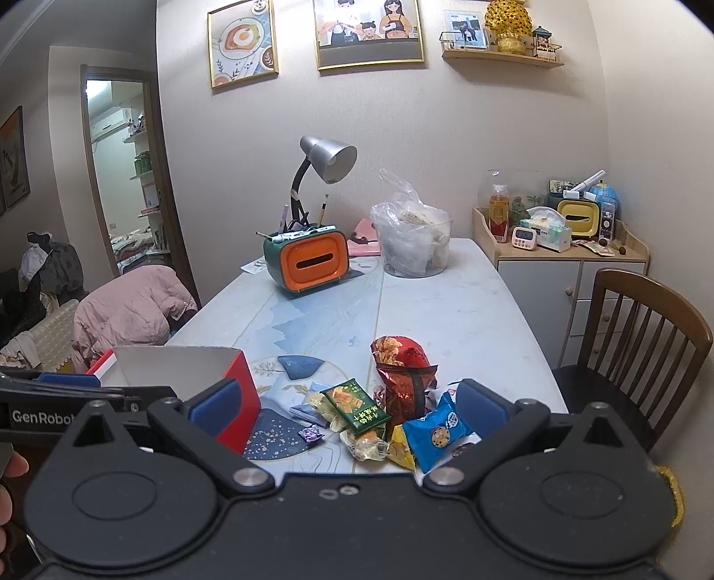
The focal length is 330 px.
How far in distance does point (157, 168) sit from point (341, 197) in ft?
7.24

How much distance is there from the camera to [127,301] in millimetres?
1060

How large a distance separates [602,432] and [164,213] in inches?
126.65

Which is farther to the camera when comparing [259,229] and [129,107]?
[129,107]

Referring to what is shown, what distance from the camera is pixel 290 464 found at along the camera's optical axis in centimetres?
38.9

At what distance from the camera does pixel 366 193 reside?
119.8 cm

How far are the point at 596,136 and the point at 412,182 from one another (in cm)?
80.3

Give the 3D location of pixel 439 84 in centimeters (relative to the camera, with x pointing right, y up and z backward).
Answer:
(31.9, 77.8, -96.7)

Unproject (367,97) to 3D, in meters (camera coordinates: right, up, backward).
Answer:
(0.062, 0.740, -1.032)

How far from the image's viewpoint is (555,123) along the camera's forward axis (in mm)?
935

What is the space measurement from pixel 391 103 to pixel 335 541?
1.25m

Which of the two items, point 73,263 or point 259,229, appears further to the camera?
point 73,263

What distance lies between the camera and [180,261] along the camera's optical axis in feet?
9.27

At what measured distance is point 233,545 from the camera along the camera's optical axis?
1.52 inches

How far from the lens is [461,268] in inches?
35.34

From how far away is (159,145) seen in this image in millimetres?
2331

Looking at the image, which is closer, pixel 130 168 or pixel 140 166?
pixel 140 166

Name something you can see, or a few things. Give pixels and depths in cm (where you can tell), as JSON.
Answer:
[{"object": "red chip bag", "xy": [400, 357]}, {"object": "green packet", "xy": [355, 406], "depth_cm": 40.6}, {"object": "small purple candy", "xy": [311, 433], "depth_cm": 42.3}, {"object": "blue cookie packet", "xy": [440, 433], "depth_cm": 36.6}]
